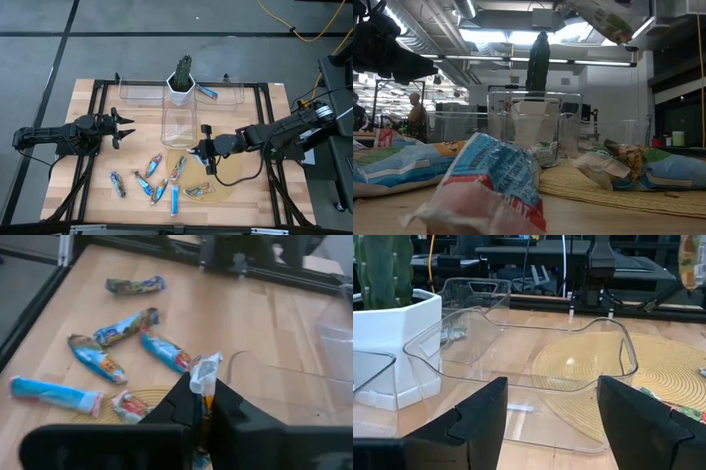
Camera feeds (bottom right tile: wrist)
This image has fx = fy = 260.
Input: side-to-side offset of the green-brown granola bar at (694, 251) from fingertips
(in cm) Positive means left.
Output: -18.6
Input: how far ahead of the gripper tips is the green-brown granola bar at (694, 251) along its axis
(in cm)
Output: 21.8
